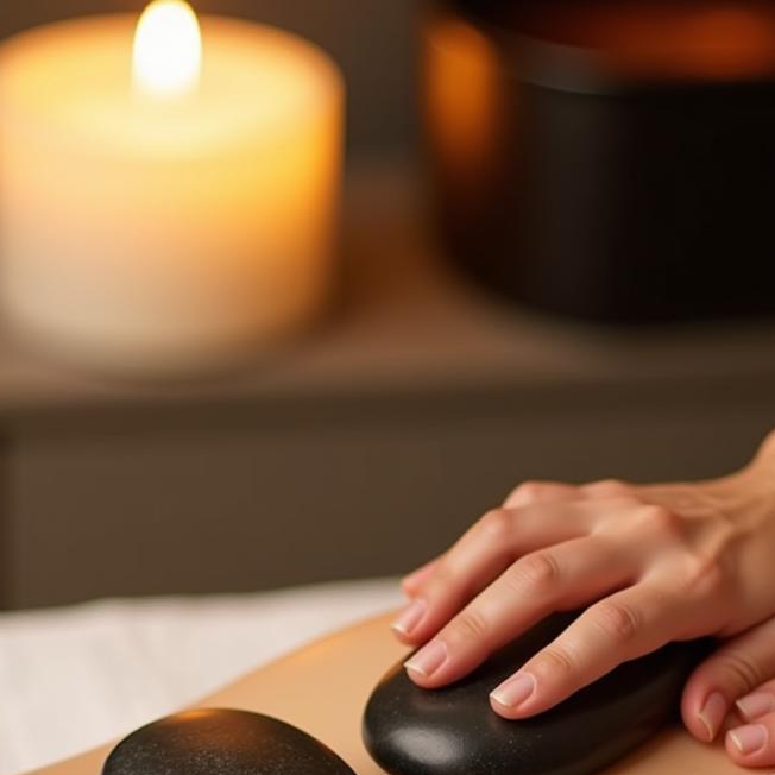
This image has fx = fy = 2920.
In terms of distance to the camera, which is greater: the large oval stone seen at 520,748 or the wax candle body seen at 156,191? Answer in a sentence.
My answer is the wax candle body.
